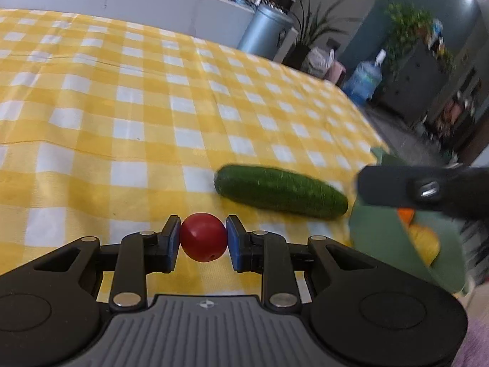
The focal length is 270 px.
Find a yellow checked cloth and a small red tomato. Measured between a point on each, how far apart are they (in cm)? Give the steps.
Yellow checked cloth: pixel (61, 127), depth: about 20.9 cm
Small red tomato: pixel (204, 233), depth: about 13.6 cm
Gap across the image: about 14.2 cm
Depth gap = 20.9 - 13.6 = 7.3 cm
Straight-line distance = sqrt(gap across the image^2 + depth gap^2) = sqrt(14.2^2 + 7.3^2) = 16.0 cm
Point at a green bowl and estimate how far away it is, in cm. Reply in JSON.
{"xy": [378, 233], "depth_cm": 20.0}
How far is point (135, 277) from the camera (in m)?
0.071
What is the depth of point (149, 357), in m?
0.041
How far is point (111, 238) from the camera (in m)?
0.166
